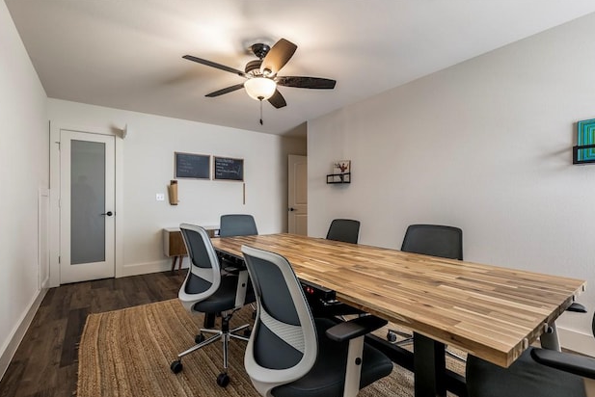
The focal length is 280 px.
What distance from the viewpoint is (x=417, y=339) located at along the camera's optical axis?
3.47 feet

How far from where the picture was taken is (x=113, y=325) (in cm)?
244

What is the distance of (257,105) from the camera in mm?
3763

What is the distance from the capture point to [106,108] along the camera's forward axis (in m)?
3.84

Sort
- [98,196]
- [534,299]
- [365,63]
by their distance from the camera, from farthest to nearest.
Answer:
[98,196], [365,63], [534,299]

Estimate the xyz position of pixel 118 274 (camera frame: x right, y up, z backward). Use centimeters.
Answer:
(-256, -108, -391)

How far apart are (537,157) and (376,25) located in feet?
5.40

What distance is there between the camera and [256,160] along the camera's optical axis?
5.26 m

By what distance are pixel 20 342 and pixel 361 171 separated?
3.70 metres

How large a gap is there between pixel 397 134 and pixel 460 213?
1133mm

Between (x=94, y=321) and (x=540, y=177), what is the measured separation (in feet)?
13.2

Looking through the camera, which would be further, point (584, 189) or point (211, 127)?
point (211, 127)

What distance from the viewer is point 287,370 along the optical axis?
1004 millimetres

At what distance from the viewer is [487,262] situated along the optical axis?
252cm

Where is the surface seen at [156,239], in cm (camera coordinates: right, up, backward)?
(-215, -63, -420)

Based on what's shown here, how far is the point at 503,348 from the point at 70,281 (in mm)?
4648

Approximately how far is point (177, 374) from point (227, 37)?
246 cm

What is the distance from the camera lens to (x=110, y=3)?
72.2 inches

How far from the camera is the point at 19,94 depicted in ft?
7.32

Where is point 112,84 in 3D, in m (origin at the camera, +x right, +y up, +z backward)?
(-2.06, 1.27, -3.07)

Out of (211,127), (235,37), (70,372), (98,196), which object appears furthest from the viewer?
(211,127)

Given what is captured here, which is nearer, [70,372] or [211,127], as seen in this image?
[70,372]

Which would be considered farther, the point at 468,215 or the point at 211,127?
the point at 211,127
